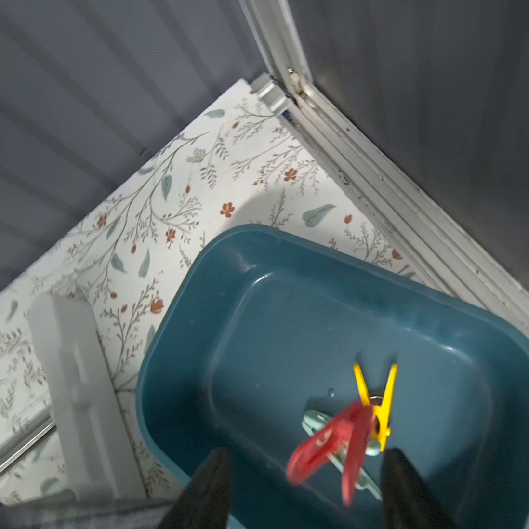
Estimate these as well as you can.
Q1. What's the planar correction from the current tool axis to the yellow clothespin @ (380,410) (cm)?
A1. 4.7 cm to the right; 8.8 cm down

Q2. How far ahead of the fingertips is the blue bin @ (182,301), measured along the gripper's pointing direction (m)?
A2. 0.151 m

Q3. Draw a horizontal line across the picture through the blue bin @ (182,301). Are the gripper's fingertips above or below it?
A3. Below

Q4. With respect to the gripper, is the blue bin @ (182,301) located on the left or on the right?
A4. Left

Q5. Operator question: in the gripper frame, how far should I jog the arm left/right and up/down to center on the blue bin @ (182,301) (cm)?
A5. 9.9 cm to the left; 3.3 cm down

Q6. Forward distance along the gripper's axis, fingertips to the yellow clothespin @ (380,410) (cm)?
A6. 10.5 cm

